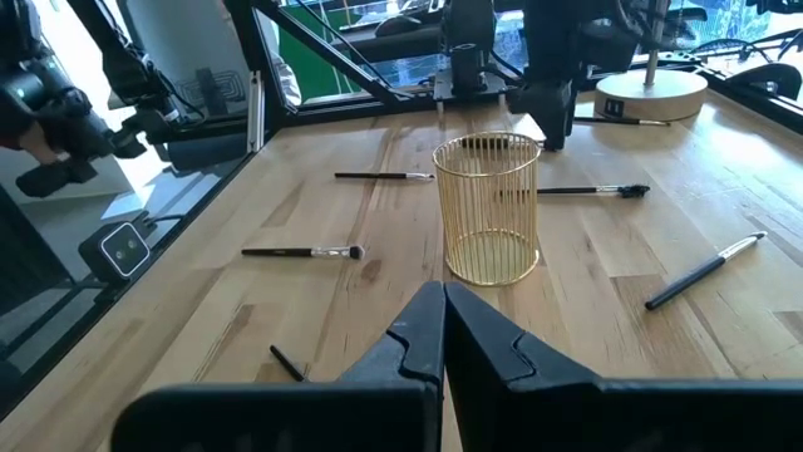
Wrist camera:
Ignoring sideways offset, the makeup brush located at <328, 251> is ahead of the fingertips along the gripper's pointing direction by 273 mm.
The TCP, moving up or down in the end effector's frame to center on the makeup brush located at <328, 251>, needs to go 109 mm down.
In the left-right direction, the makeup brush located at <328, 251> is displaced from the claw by 91 mm to the left.
